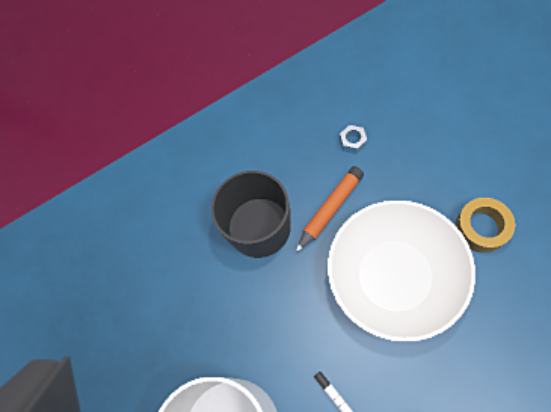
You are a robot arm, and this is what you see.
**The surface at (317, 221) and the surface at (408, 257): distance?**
roughly 9.5 centimetres

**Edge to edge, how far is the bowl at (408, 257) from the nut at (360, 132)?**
roughly 7.7 centimetres

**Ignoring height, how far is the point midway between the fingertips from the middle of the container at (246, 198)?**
roughly 17.0 centimetres

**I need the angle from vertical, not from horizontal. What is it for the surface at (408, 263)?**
roughly 90°

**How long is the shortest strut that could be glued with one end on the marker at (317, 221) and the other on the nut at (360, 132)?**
roughly 2.0 centimetres

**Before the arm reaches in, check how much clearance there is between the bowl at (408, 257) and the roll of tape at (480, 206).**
roughly 1.6 centimetres

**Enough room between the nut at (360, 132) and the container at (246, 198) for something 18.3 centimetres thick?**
nope

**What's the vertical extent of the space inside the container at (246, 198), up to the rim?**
roughly 5.6 centimetres

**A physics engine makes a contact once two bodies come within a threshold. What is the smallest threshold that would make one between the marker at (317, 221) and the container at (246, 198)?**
roughly 1.2 centimetres

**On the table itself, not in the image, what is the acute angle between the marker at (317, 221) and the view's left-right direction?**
roughly 52°

